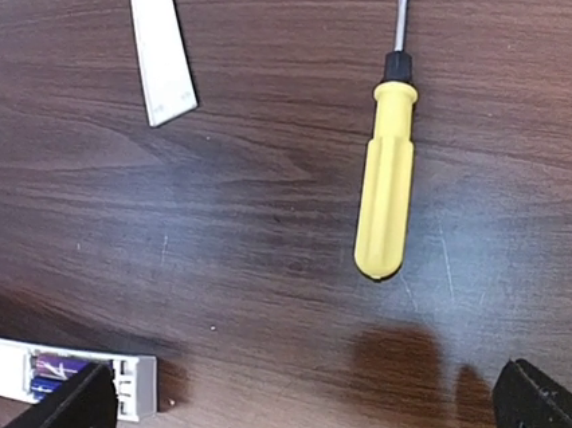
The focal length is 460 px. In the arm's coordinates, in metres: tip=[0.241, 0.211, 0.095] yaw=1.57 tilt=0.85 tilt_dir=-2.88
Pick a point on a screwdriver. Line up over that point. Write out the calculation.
Screwdriver: at (380, 239)
Spot straight below the gripper: (368, 367)
Gap right in the image ≈ 0.010 m
Gap up in the image ≈ 0.051 m
Image right, in the arm's axes = (cos(yaw), sin(yaw)) = (cos(1.57), sin(1.57)) = (0.001, 1.000)
Image up, in the arm's axes = (-sin(yaw), cos(yaw)) = (-1.000, 0.001)
Move = gap right × image right + gap up × image up = 0.010 × (0.001, 1.000) + 0.051 × (-1.000, 0.001) = (-0.051, 0.010) m
New position = tip + move = (0.241, 0.211) + (-0.051, 0.010) = (0.190, 0.221) m
Length of the move = √((-0.051)² + 0.010²) = 0.052 m
Lined up before the move (within 0.02 m)? 0.052 ≥ 0.02, so no
